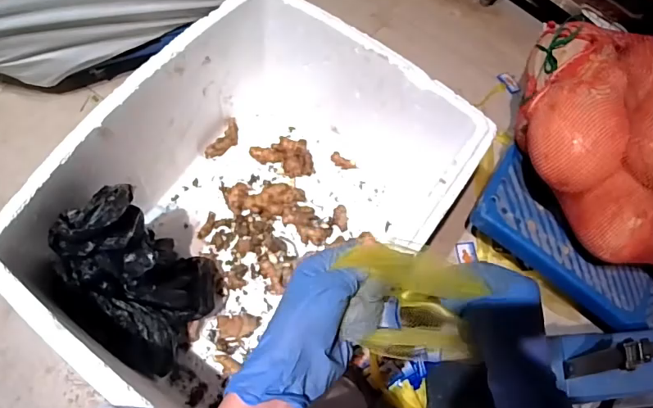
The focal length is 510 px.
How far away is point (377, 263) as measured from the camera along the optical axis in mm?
347

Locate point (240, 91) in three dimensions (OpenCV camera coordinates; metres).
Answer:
(-0.163, -0.217, 0.933)

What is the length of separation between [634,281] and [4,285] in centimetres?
96.5

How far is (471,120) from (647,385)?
0.45 m

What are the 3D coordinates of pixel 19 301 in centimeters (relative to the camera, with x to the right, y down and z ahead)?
(-36.3, 9.9, 50.5)

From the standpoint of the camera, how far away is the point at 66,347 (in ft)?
1.61

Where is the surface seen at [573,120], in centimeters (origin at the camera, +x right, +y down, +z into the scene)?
(32.3, -12.1, 60.7)

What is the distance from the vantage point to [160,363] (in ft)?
2.22

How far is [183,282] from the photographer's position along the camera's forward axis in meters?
0.75

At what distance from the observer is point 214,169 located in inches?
35.62

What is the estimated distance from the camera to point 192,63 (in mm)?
719

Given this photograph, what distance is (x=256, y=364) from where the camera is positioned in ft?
0.97

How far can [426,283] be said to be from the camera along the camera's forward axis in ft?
1.13

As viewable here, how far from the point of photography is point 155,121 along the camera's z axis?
2.375ft
